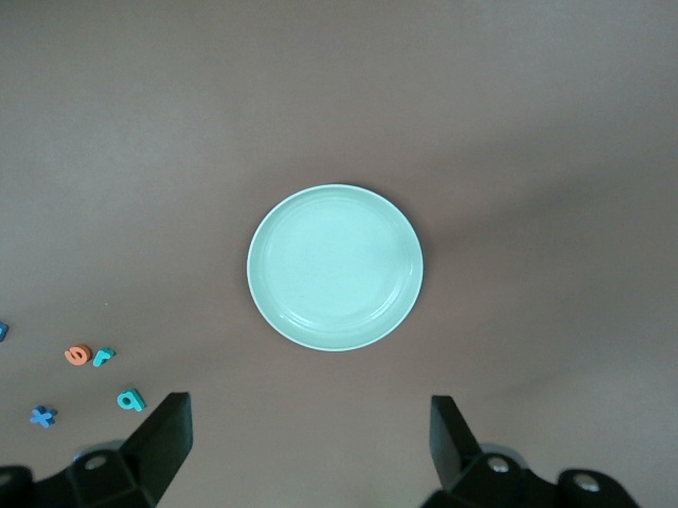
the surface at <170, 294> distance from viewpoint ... 49.3 cm
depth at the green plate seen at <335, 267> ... 48.3 cm
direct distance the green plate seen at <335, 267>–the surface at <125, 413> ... 34.8 cm
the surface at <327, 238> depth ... 47.3 cm
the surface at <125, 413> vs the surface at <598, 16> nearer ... The surface at <598, 16>
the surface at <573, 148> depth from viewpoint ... 45.2 cm
